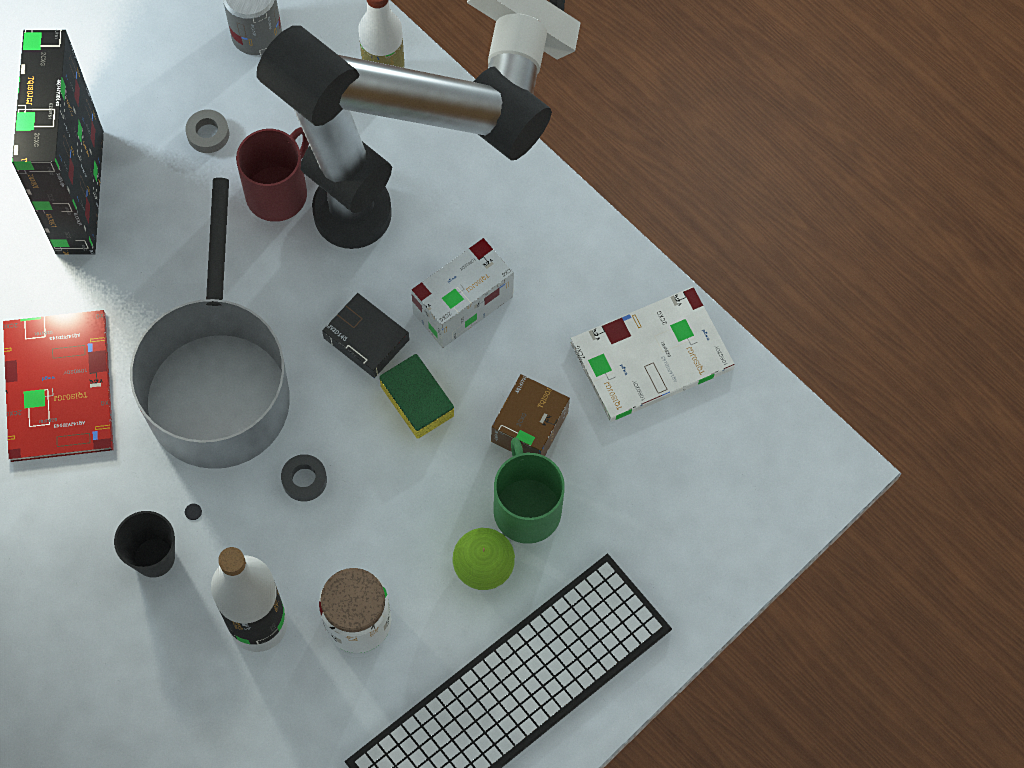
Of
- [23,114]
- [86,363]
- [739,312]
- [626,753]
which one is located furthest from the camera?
[739,312]

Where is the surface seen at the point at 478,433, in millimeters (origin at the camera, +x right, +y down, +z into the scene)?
(-45, 67, 2708)

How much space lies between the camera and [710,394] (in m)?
2.73

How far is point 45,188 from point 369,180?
0.42m

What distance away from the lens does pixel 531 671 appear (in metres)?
2.58

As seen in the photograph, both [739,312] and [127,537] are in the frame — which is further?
[739,312]

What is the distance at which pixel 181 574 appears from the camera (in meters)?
2.63

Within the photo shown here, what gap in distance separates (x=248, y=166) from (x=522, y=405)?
20.60 inches

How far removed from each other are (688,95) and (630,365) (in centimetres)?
128.8

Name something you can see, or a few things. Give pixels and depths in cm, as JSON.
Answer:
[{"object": "can", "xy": [253, 24], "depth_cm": 282.6}]

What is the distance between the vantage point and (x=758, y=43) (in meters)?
3.93

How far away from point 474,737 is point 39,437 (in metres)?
0.71

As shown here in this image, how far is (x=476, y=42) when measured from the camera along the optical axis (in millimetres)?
3923

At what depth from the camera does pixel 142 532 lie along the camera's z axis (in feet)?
8.60

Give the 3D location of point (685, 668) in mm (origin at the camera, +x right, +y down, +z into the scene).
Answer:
(224, 368, 2597)

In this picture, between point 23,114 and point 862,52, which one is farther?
point 862,52

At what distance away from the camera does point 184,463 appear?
8.815 ft

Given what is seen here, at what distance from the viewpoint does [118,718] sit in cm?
256.4
